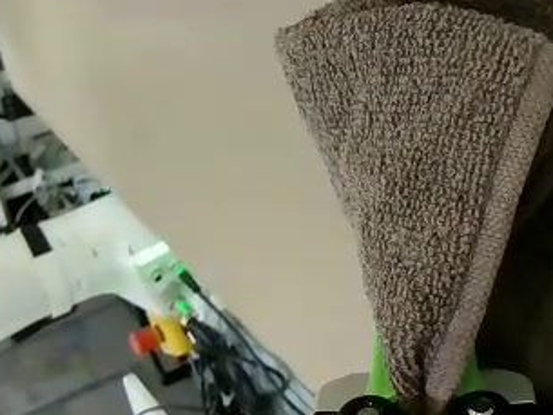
Q: what is distance between the surface at <245, 388> and the surface at <209, 278>
(in cm)
A: Straight line: 44.9 cm.
Q: Depth of the surface at <245, 388> from the viewer? (in cm)
A: About 85.1 cm.
Q: Checking: how far is the surface at <394, 64> from the surface at <13, 279>? (in cm)
A: It comes to 68.2 cm.
Q: Say the depth of the surface at <38, 231>. (in cm)
A: About 76.8 cm.
Q: What's the as-the-crow-flies distance from the surface at <84, 385> to the surface at <294, 196>? (in cm)
A: Approximately 367.7 cm.
Q: What's the camera depth reading for the surface at <294, 196>? (in cm)
A: About 30.7 cm from the camera.
Q: Ranking the surface at <13, 279> and the surface at <394, 64> by distance from the camera, which comes out farther?
A: The surface at <13, 279> is the farther one.
Q: Compute the depth of the surface at <84, 385> in camera coordinates. (in cm)
A: It's 365.0 cm away.
